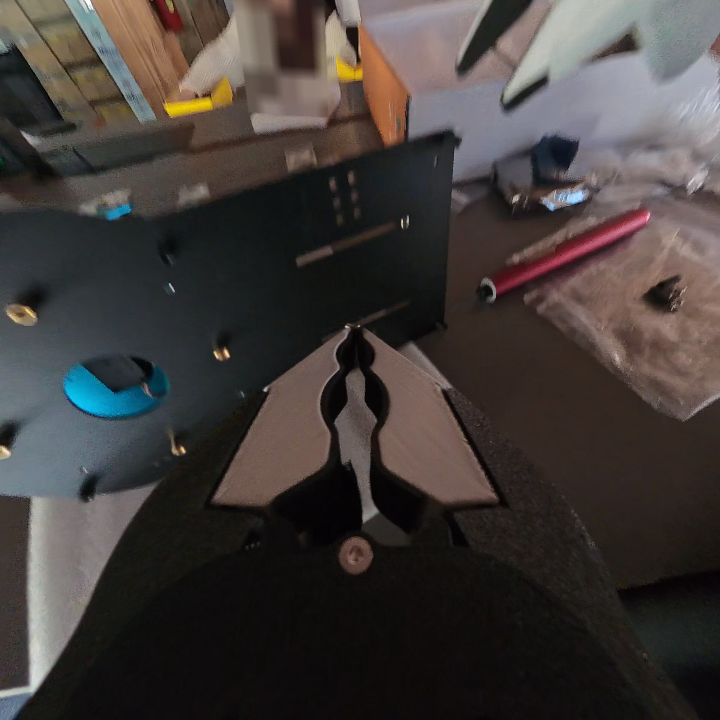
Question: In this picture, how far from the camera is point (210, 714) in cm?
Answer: 3.7 centimeters

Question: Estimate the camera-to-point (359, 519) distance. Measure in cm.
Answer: 17.6 centimeters

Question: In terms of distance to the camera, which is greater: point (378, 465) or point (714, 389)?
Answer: Point (714, 389)

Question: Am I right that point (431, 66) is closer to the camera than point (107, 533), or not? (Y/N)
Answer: N

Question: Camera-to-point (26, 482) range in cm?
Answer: 15.3 centimeters

